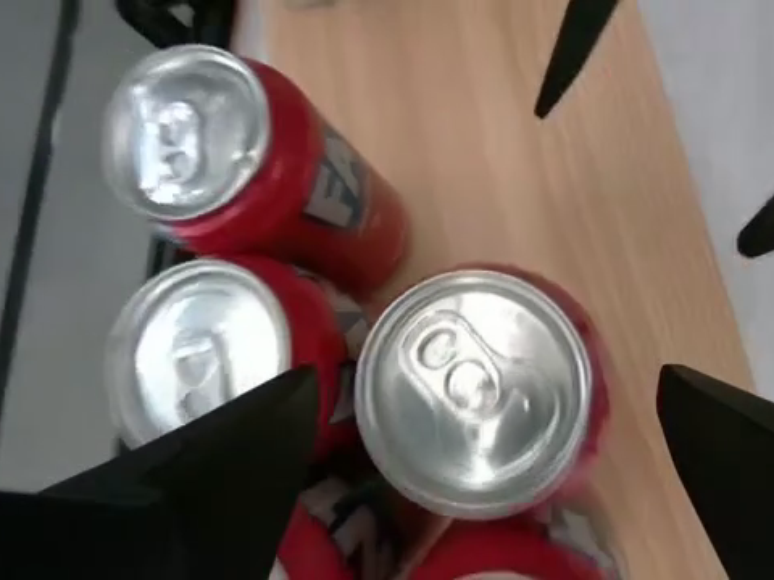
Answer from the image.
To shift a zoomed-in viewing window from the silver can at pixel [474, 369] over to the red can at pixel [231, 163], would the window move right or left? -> left
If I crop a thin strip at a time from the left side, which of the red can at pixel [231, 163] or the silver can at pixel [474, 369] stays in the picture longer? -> the silver can
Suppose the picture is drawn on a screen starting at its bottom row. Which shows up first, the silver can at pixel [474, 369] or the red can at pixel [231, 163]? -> the silver can
